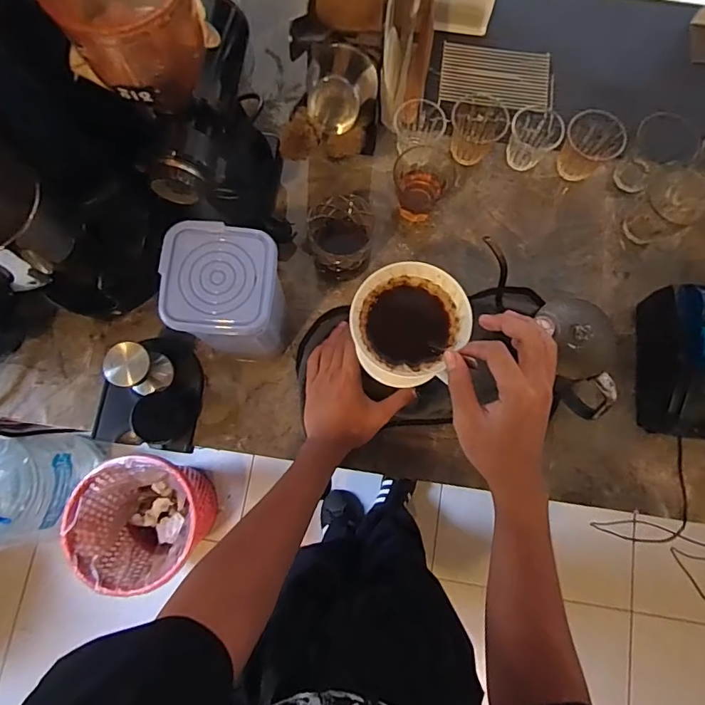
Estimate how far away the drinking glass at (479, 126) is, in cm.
65.4
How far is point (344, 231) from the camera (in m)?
0.579
